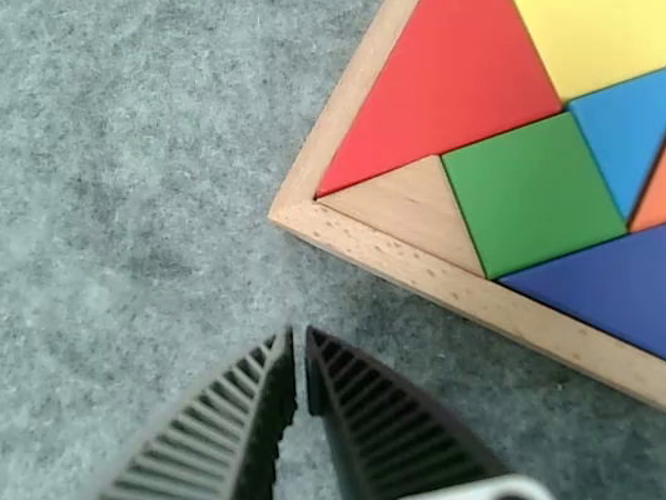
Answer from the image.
<question>Compute the depth of the surface at x=202, y=248 in camera coordinates.
a. 8 cm
b. 17 cm
c. 64 cm
d. 32 cm</question>
<answer>b</answer>
<question>I wonder if the surface at x=6, y=84 is further away from the camera than the surface at x=563, y=427.
a. No
b. Yes</question>
<answer>b</answer>
<question>Work out how far the surface at x=394, y=78 is from the camera's viewpoint.
a. 5 cm
b. 16 cm
c. 7 cm
d. 10 cm</question>
<answer>b</answer>
<question>Find the distance between the surface at x=95, y=233 and the surface at x=85, y=80.
a. 9 cm
b. 3 cm
c. 5 cm
d. 2 cm</question>
<answer>c</answer>
<question>Let me know the depth of the surface at x=331, y=33.
a. 17 cm
b. 6 cm
c. 10 cm</question>
<answer>a</answer>
